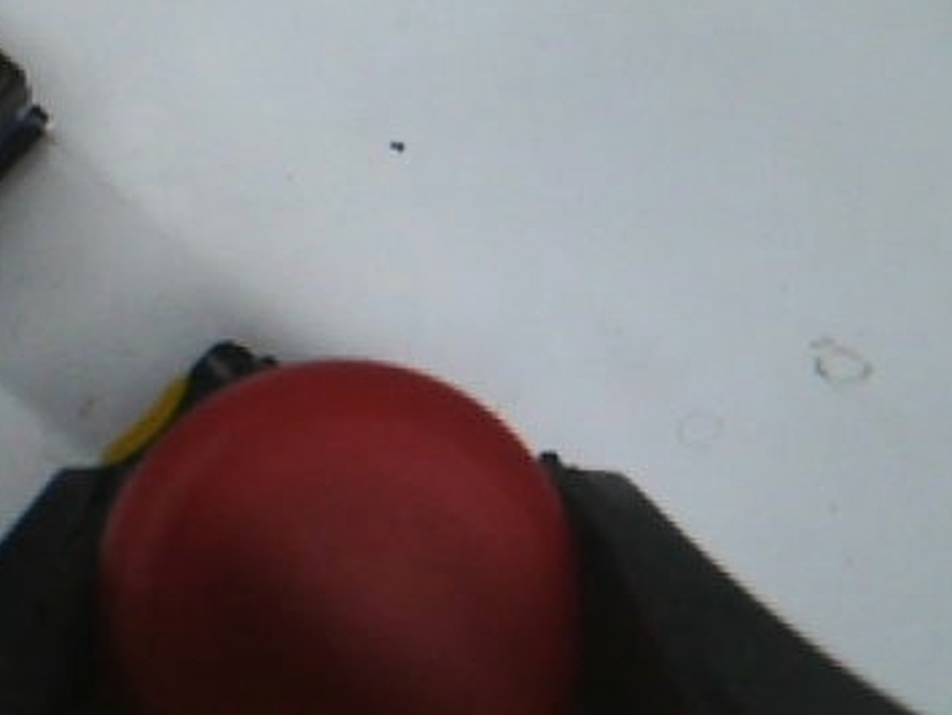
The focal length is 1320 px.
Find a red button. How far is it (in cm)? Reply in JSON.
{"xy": [340, 576], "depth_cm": 9.9}
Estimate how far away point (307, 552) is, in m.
0.10
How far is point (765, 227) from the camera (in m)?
0.19
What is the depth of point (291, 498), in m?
0.10
